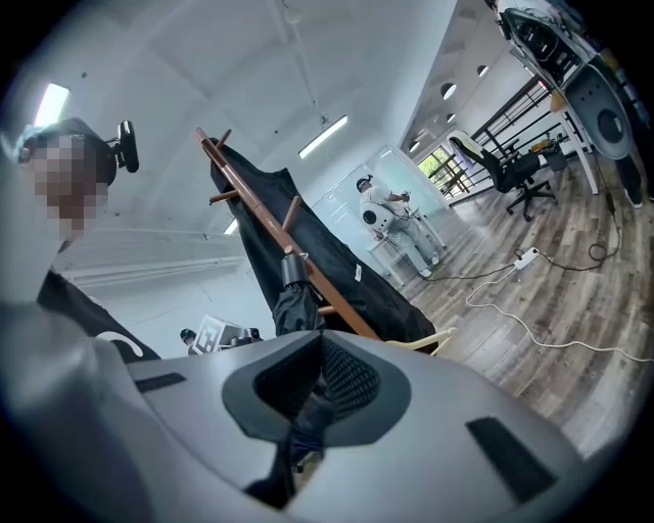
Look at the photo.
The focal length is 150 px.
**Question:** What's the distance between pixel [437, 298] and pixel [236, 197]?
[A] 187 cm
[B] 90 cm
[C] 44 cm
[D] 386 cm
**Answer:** [A]

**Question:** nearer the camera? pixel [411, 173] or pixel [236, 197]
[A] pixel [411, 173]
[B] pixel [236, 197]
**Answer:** [B]

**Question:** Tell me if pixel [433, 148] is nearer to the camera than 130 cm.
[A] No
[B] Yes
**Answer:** [A]

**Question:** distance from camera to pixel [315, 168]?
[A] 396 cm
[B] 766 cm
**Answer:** [A]

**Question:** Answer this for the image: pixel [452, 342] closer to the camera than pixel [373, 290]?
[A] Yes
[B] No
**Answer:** [B]

